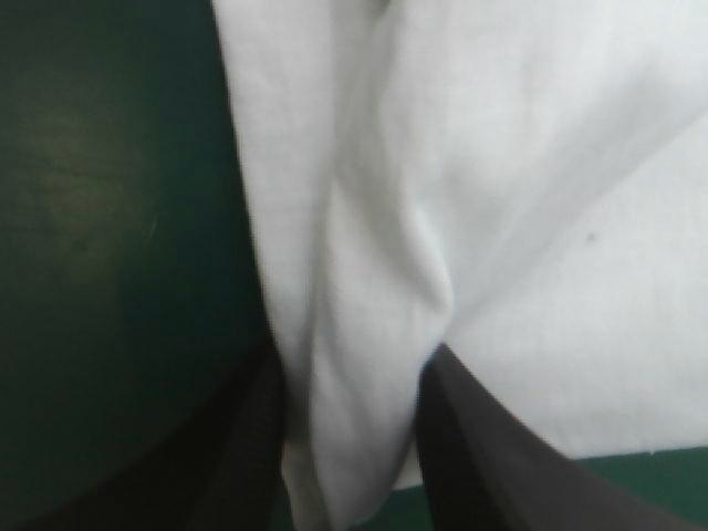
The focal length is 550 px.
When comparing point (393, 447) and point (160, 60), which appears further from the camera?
point (393, 447)

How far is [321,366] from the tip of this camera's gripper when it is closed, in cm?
1.4

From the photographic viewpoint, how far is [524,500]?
0.210 ft

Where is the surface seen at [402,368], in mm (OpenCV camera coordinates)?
(10, 26, 107)

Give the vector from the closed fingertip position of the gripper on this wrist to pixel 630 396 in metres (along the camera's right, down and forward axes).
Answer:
(0.061, 0.004, 0.004)

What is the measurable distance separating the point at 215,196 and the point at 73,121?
1.05 inches

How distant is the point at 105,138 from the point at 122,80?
1.1cm

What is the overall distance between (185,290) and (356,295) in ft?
0.109

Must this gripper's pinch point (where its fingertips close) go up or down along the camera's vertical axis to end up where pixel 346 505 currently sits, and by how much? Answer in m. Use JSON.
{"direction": "down", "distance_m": 0.028}

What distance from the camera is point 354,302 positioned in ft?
0.341

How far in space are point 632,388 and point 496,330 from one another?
3.4cm

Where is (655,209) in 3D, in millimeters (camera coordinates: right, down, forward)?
(65, -6, 118)

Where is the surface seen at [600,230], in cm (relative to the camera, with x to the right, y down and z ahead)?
(5.4, -0.2, 11.8)

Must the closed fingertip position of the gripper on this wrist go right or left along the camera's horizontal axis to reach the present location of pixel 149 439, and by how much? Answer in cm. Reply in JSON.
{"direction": "left", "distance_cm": 4.3}

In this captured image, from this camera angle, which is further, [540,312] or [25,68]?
[540,312]

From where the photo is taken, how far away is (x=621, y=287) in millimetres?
120

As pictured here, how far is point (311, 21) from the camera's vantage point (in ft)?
0.314

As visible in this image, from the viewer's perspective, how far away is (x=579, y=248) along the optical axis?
0.119 m

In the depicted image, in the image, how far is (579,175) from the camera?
0.108 meters

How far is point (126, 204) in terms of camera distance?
0.329ft

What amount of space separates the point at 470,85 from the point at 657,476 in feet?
0.336

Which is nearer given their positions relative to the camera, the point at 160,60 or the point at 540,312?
the point at 160,60

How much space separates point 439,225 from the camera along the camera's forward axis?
0.103 metres

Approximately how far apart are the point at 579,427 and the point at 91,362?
10.6 cm

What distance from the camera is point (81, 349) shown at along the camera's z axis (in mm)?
108
